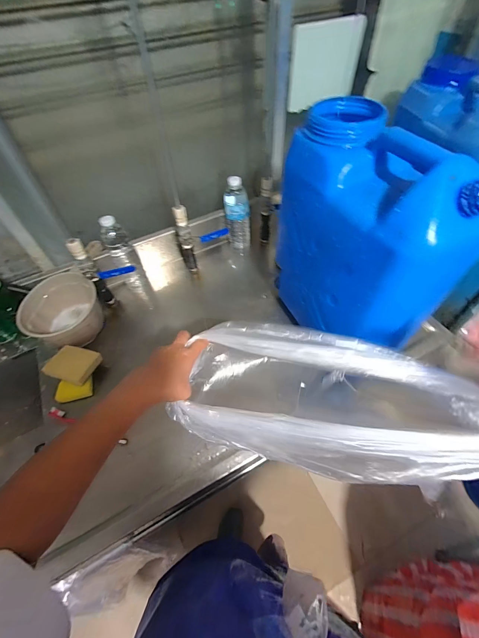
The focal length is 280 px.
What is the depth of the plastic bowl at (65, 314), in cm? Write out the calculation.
Opposite edges: (16, 315), (104, 315)
Actual span ≈ 22.1 cm
Apparent span = 104 - 16 = 88 px
Distance = focal length × actual span / apparent span = 280 × 22.1 / 88 = 70.3 cm
